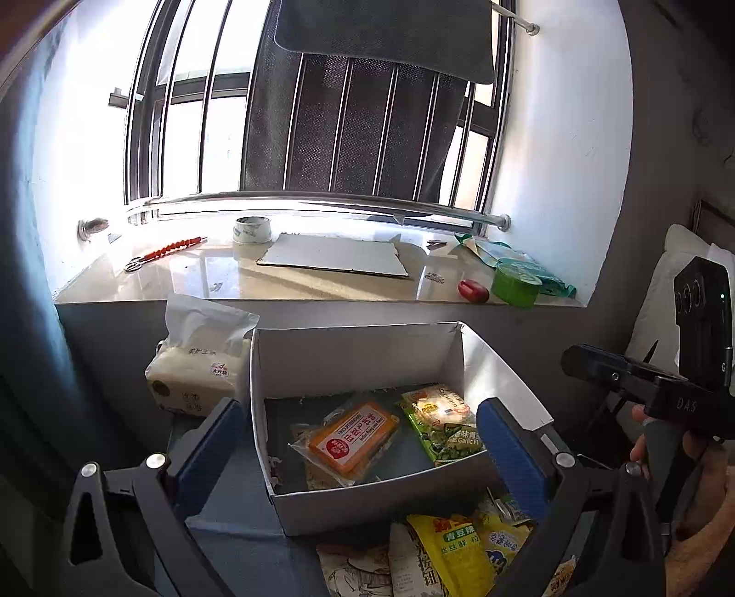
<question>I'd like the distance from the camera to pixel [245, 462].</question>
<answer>27.9 cm</answer>
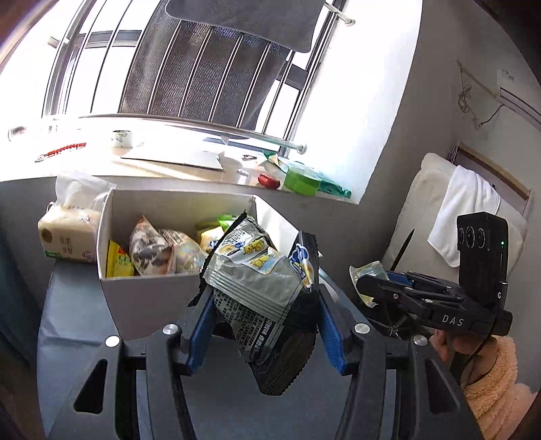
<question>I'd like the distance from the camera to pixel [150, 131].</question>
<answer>63.8 cm</answer>
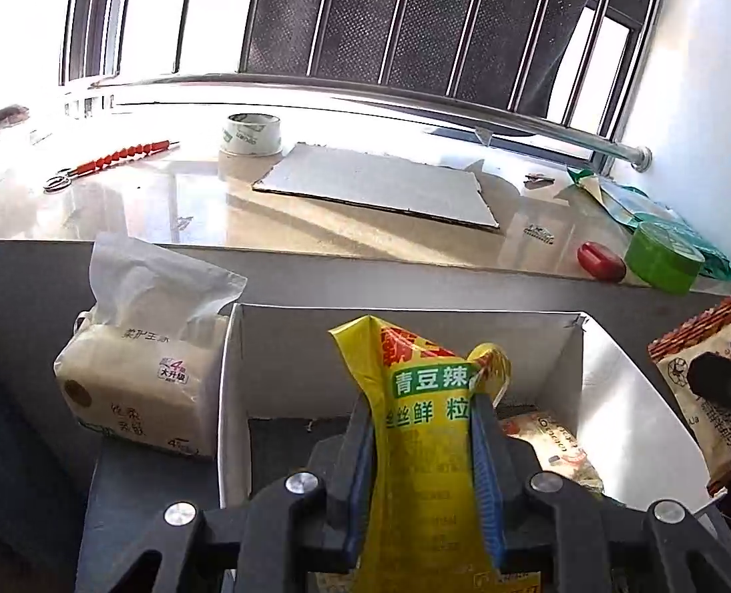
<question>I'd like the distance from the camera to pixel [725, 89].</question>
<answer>47.9 cm</answer>
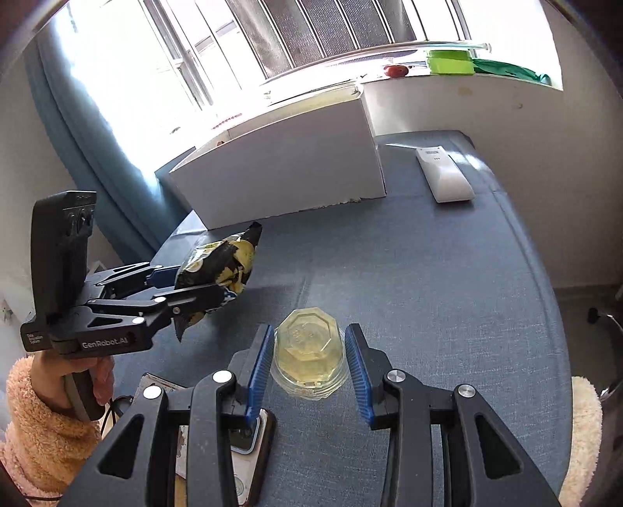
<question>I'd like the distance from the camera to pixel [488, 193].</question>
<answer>20.1 cm</answer>
